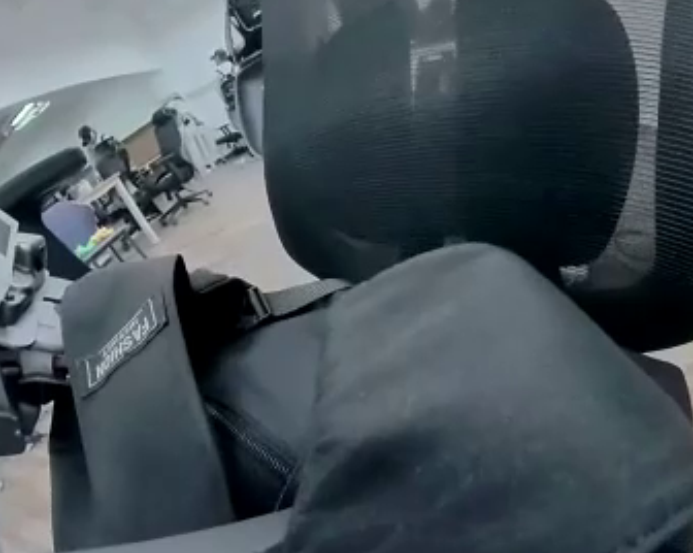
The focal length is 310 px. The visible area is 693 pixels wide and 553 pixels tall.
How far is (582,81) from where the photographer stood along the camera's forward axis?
0.156 m

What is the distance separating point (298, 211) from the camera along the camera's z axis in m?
0.374

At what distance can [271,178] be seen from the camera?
0.386 m

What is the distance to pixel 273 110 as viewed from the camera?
35.4cm

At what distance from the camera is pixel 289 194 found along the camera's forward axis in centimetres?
37.1

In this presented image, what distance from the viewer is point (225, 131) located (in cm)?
579.4
